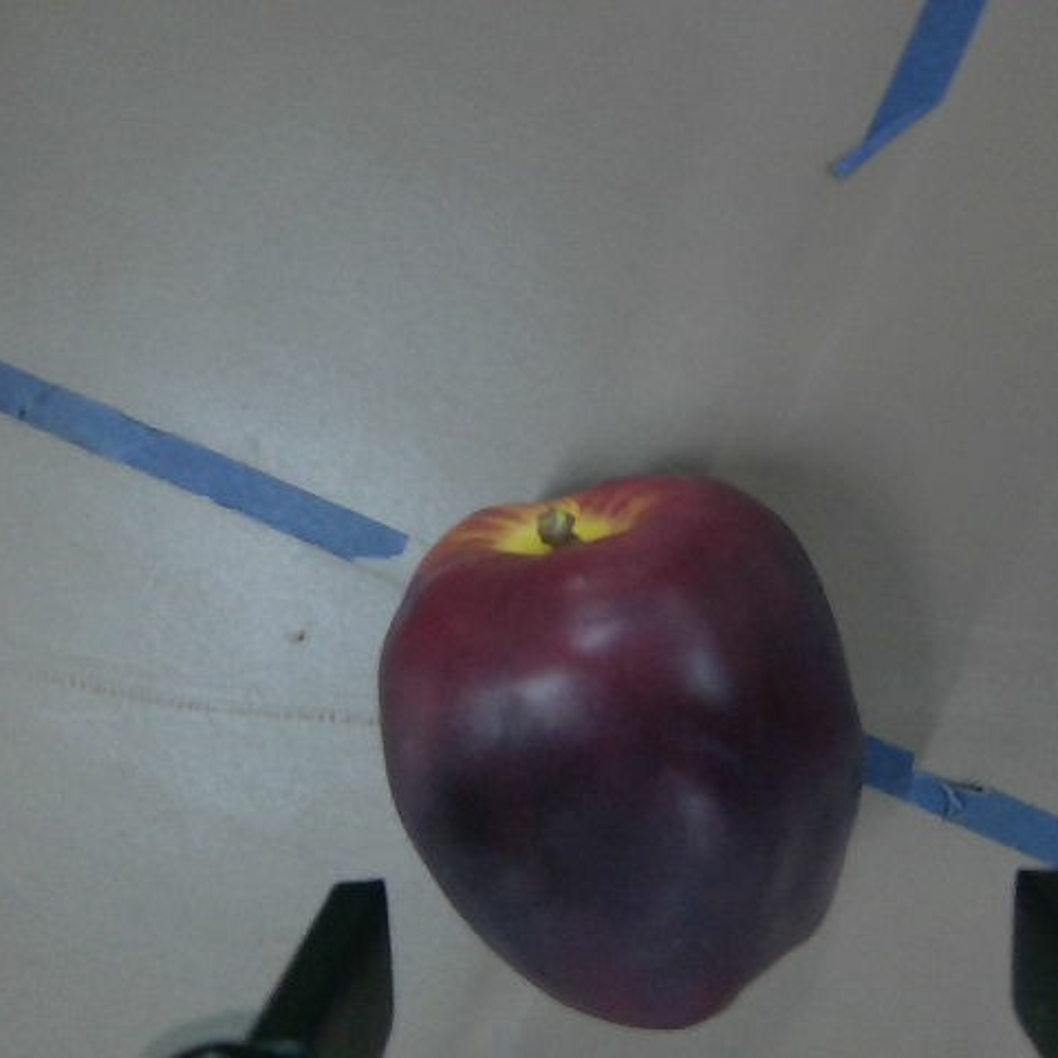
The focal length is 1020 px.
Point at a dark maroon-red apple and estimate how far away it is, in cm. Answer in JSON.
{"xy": [629, 741], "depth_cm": 14.1}
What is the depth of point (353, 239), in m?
0.195
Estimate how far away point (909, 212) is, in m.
0.184
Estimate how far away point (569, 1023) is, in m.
0.220
